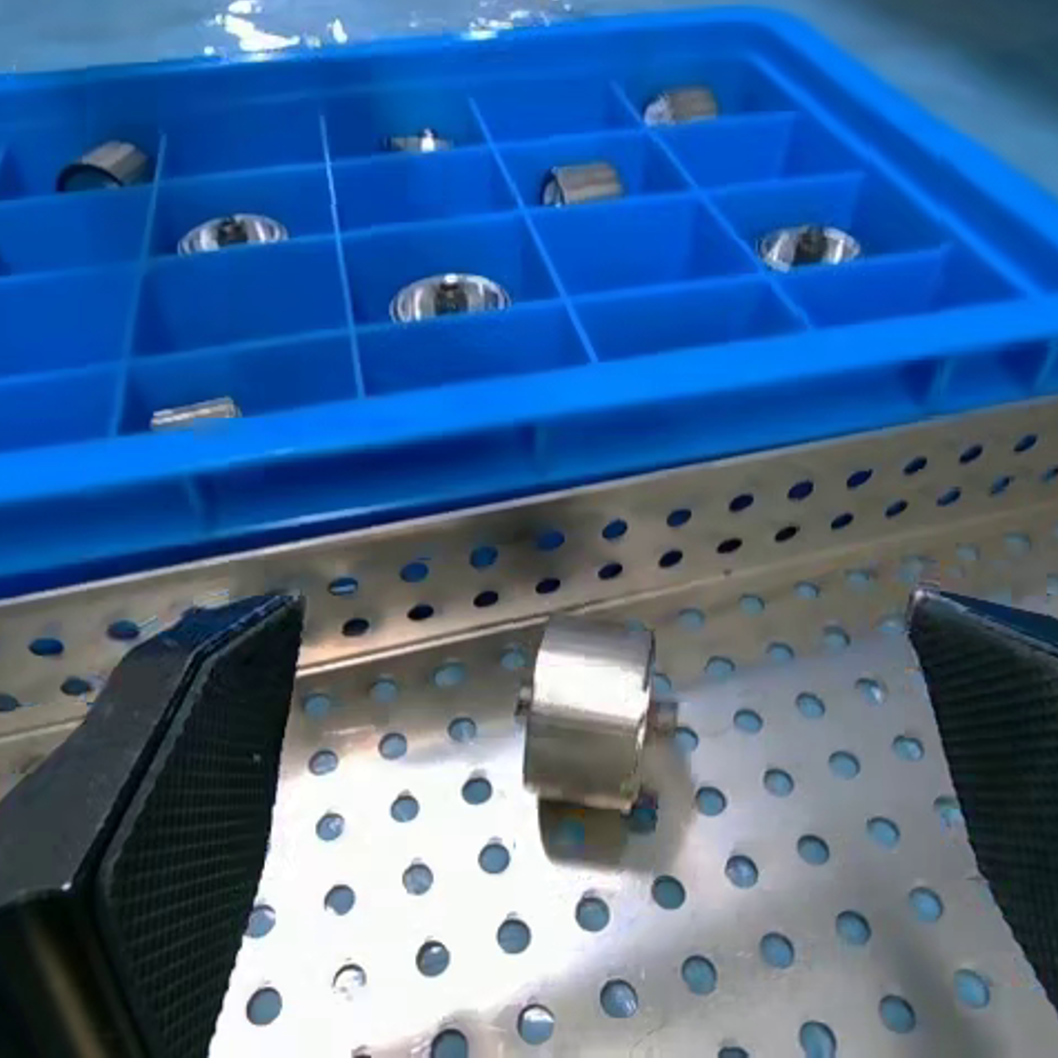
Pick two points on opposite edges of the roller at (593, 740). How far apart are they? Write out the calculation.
True size ~ 3.4 cm
Edge pixels: (585, 804), (608, 624)
Apparent size = sqrt((608 - 585)**2 + (804 - 624)**2) = 181 px
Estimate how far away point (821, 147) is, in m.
0.295
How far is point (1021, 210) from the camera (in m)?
0.224
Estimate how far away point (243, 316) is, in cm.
25.4
